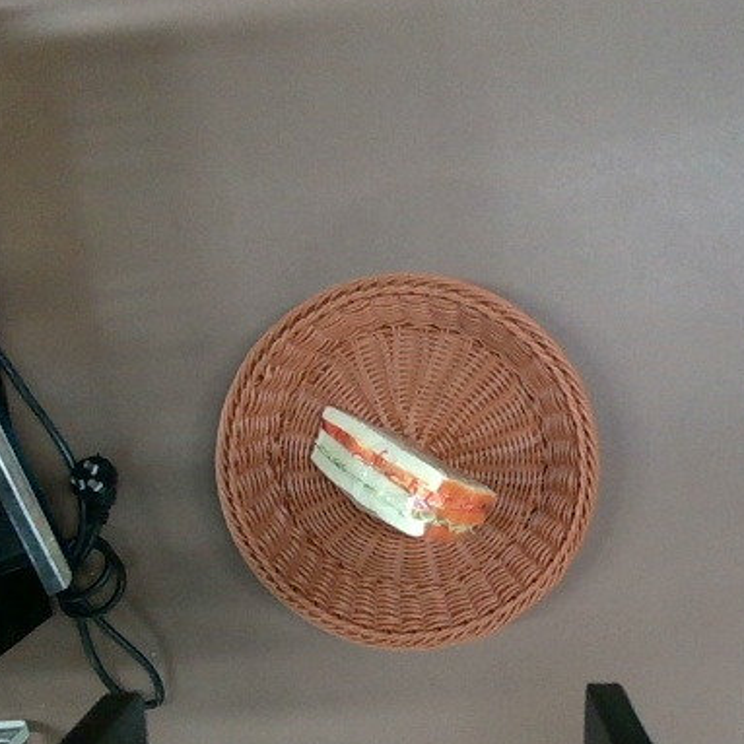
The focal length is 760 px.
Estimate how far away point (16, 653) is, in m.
0.67
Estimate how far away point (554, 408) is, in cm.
58.9
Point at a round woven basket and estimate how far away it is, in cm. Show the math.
Pixel: (439, 362)
Edges: (218, 461), (597, 461)
Size in pixels = 597 - 218 = 379 px
Actual size ≈ 28.8 cm
Distance = focal length × actual size / size in pixels = 760 × 28.8 / 379 = 57.8 cm
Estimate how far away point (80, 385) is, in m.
0.62
